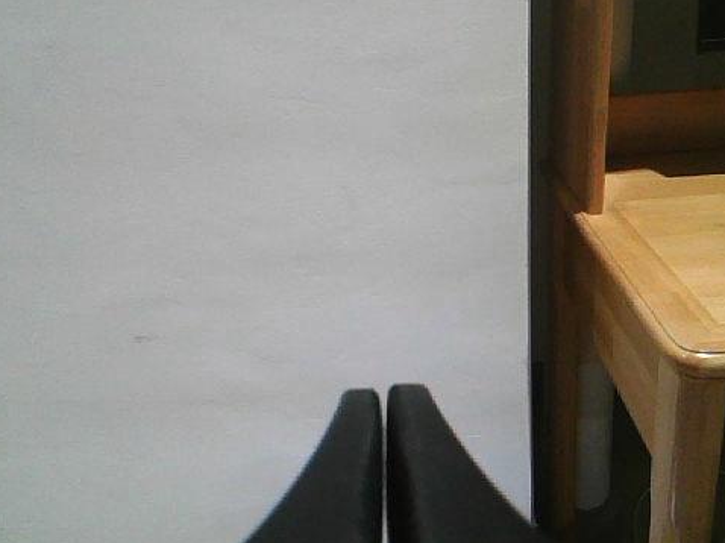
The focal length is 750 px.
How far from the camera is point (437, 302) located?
2.868 ft

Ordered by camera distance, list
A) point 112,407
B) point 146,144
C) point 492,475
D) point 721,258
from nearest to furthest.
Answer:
point 721,258
point 146,144
point 112,407
point 492,475

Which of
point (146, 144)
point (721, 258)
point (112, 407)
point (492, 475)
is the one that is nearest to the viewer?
point (721, 258)

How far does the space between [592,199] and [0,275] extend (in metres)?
0.640

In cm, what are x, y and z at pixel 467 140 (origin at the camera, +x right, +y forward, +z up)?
(11.2, 79.1, 13.9)

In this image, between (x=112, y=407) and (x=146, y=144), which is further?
(x=112, y=407)

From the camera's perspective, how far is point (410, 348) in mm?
903

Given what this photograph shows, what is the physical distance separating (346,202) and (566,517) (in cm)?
75.8

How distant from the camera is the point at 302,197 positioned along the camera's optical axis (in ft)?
2.531

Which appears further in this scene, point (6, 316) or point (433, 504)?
point (6, 316)

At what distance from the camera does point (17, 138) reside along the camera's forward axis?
761mm

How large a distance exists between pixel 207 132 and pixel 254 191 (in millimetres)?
75

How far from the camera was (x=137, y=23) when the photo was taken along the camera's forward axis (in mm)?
721

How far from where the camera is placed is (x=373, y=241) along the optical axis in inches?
33.26

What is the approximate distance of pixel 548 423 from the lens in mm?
1115

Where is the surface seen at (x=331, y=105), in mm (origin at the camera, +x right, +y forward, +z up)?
(-30, 742, 164)

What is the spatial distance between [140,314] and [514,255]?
16.41 inches

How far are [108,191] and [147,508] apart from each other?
0.366 meters

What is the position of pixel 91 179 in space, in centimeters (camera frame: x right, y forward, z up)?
(-27.5, 77.7, 9.4)

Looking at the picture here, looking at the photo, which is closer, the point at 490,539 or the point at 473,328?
the point at 490,539

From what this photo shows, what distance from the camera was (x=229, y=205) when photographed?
78.4cm

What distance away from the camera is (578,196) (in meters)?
0.843

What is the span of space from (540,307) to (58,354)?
0.579 metres
